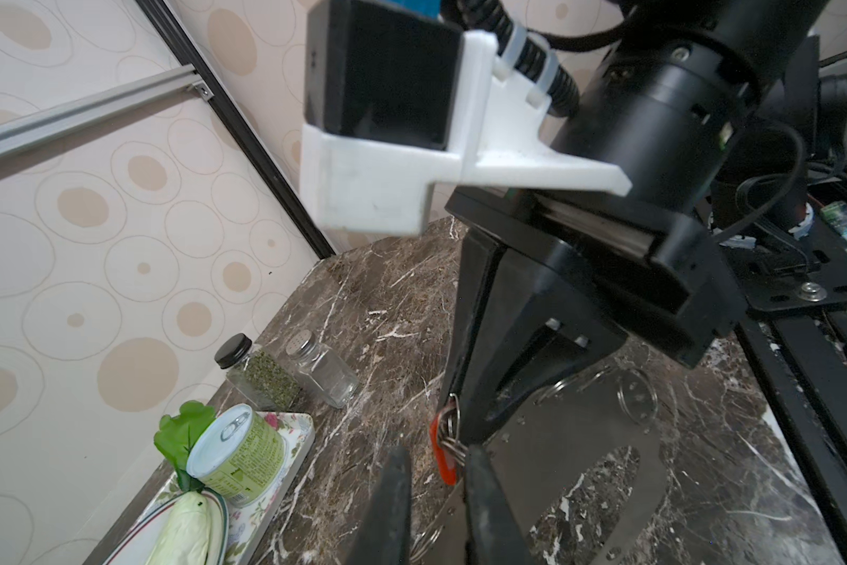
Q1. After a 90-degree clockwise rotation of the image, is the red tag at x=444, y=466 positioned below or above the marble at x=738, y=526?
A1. Above

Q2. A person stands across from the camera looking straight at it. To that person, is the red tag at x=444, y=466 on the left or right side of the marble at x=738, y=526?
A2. Right

